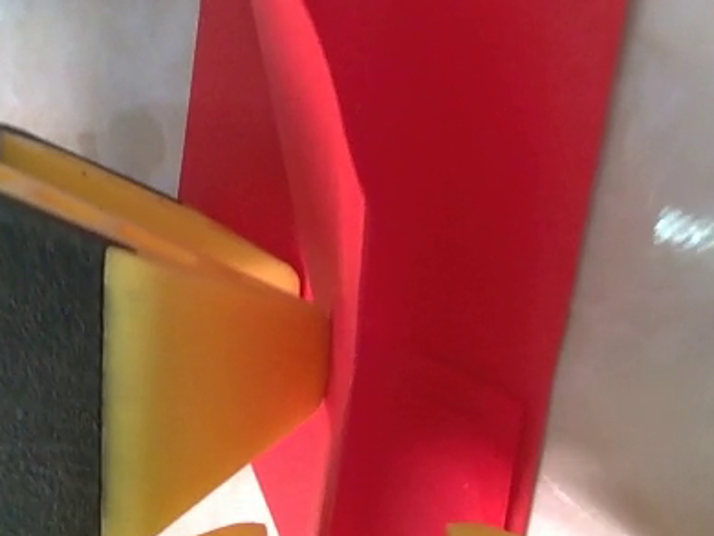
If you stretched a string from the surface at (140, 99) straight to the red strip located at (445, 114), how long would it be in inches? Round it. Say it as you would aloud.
Three inches.
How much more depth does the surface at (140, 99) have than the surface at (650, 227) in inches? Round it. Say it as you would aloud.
Three inches.
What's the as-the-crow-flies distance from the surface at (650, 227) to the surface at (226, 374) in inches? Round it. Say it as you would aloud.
Two inches.
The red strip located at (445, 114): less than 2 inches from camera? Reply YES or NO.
NO.
